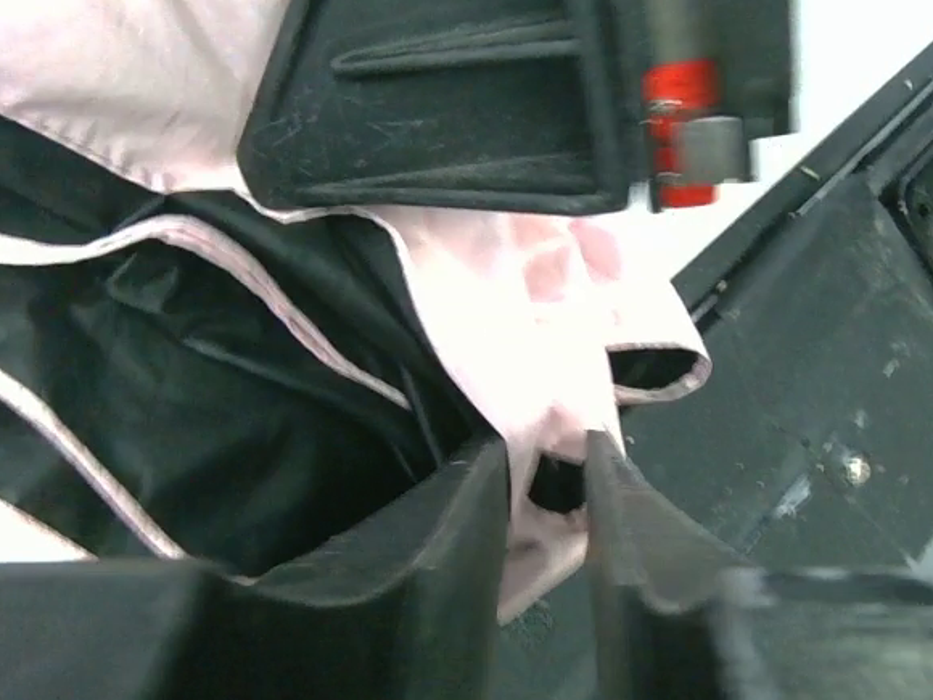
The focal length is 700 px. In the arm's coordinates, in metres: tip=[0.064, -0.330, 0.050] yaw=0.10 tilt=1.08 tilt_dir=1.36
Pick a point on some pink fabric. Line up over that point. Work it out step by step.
Pink fabric: pixel (110, 55)
Where the gripper would land: (550, 439)
Gap right in the picture: about -0.085 m
Gap up in the picture: about 0.072 m
Picture right, in the arm's axes = (cos(yaw), sin(yaw)) = (cos(0.10), sin(0.10)) = (0.995, 0.100)
Picture up, in the arm's axes = (-sin(yaw), cos(yaw)) = (-0.100, 0.995)
Move = gap right * picture right + gap up * picture up = -0.085 * (0.995, 0.100) + 0.072 * (-0.100, 0.995) = (-0.092, 0.063) m
Goal = tip + move = (0.064, -0.330) + (-0.092, 0.063) = (-0.028, -0.267) m
Length of the move = sqrt((-0.092)^2 + 0.063^2) = 0.112 m
Lined up before moving (within 0.02 m)? 0.112 >= 0.02, so no
